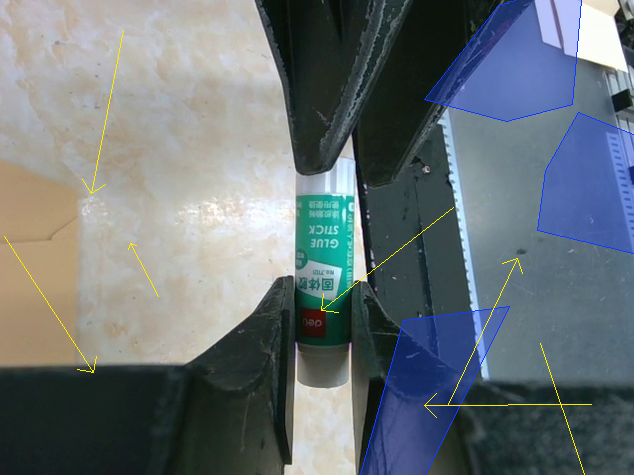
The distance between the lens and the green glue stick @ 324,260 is 13.3 centimetres.
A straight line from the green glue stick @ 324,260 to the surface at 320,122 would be 4.2 centimetres long.
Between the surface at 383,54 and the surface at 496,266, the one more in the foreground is the surface at 383,54.
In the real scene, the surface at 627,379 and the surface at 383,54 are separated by 62.0 centimetres, point to point.
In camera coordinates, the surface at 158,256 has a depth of 30.7 centimetres.
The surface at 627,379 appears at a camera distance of 54.0 centimetres.
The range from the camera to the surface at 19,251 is 26.7 centimetres.
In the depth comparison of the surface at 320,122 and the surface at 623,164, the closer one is the surface at 320,122.
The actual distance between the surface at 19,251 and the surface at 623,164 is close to 78.9 centimetres.
